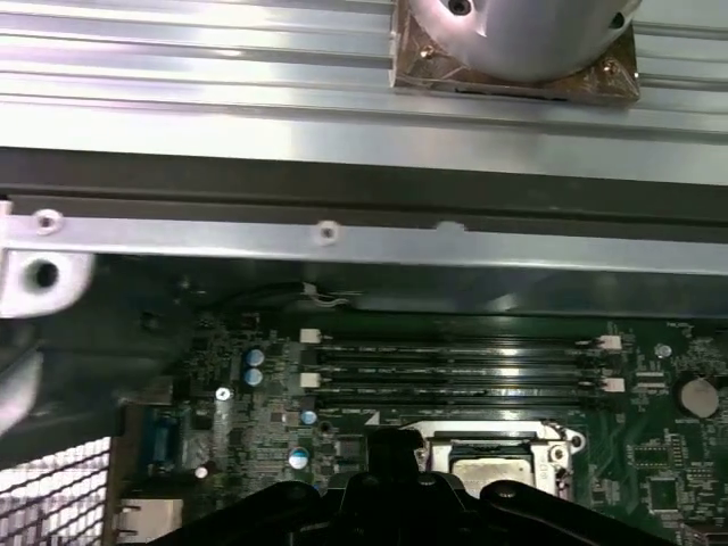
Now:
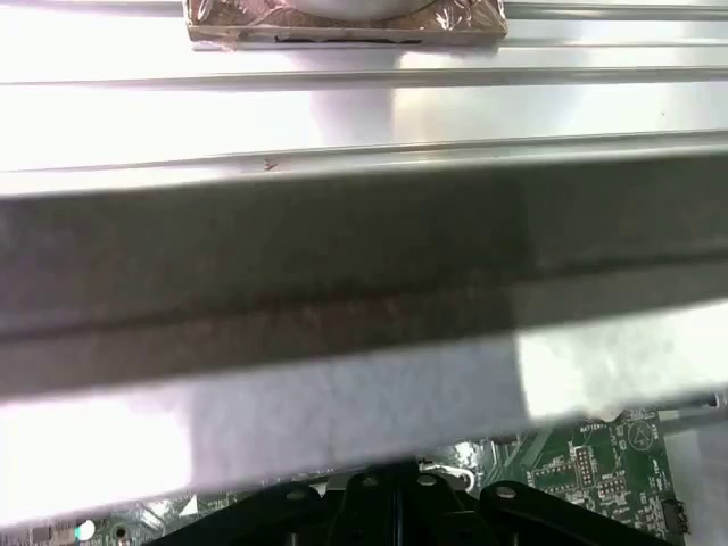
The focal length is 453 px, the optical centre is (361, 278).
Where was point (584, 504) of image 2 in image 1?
[673, 482]
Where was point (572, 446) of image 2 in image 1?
[668, 432]
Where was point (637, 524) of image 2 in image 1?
[719, 509]
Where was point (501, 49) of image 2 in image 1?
[631, 111]
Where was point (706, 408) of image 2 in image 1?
out of view
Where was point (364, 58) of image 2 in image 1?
[521, 109]
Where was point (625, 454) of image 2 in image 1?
[714, 449]
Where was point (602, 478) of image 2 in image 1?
[691, 464]
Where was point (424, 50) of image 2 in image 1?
[569, 107]
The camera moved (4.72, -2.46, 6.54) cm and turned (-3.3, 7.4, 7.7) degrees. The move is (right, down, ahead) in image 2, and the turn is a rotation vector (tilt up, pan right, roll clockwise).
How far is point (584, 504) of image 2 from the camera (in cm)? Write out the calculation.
In image 1: (673, 482)
Lens distortion: small
Without the rotation = (673, 482) rotated by (3.3, -7.4, -7.7) degrees = (608, 402)
Shift in y = 402 - 504 = -102 px
Pixels from centre = 402 - 278 = 124 px
Depth = (focal length * move down - pixels from centre * move ahead) / shift = (453 * (-2.46) - 124 * 6.54) / (-102) = (-1114.38 - 810.96) / (-102) = -1925.34 / (-102) = 18.9 cm
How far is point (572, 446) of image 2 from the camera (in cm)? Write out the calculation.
In image 1: (668, 432)
Lens distortion: small
Without the rotation = (668, 432) rotated by (3.3, -7.4, -7.7) degrees = (600, 358)
Shift in y = 358 - 446 = -88 px
Pixels from centre = 358 - 278 = 80 px
Depth = (focal length * move down - pixels from centre * move ahead) / shift = (453 * (-2.46) - 80 * 6.54) / (-88) = (-1114.38 - 523.2) / (-88) = -1637.58 / (-88) = 18.6 cm
